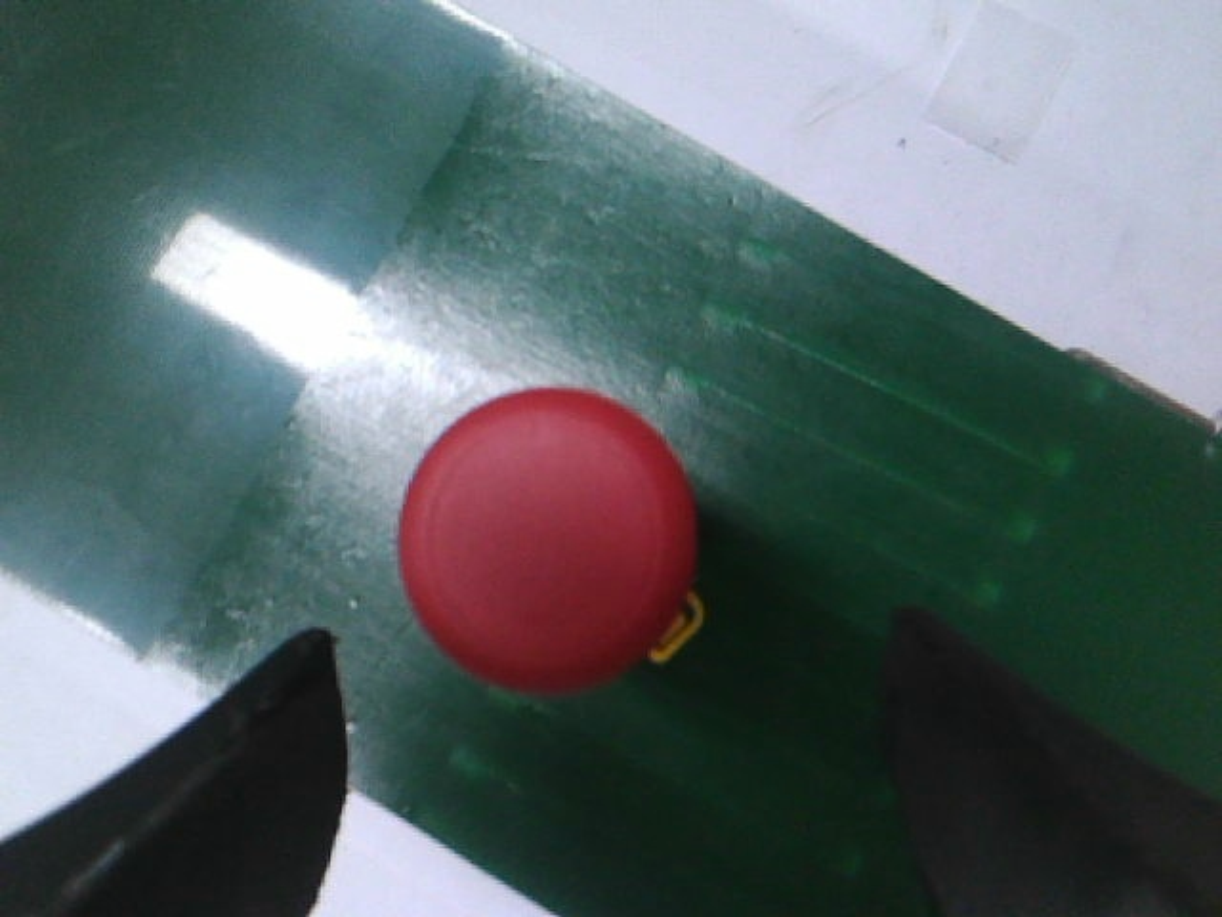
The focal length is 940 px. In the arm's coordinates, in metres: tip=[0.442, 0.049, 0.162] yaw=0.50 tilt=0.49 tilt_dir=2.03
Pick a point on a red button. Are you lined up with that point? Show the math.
Red button: pixel (548, 520)
Where the gripper would land: (627, 689)
Offset right in the picture ≈ -0.009 m
Offset up in the picture ≈ 0.022 m
Picture right, in the arm's axes = (cos(yaw), sin(yaw)) = (cos(0.50), sin(0.50)) = (0.878, 0.479)
Picture up, in the arm's axes = (-sin(yaw), cos(yaw)) = (-0.479, 0.878)
Move = offset right * picture right + offset up * picture up = -0.009 * (0.878, 0.479) + 0.022 * (-0.479, 0.878) = (-0.018, 0.015) m
Target = tip + move = (0.442, 0.049) + (-0.018, 0.015) = (0.424, 0.064) m
Distance to move = sqrt((-0.018)^2 + 0.015^2) = 0.023 m
Lined up (within 0.02 m)? 0.023 >= 0.02, so no
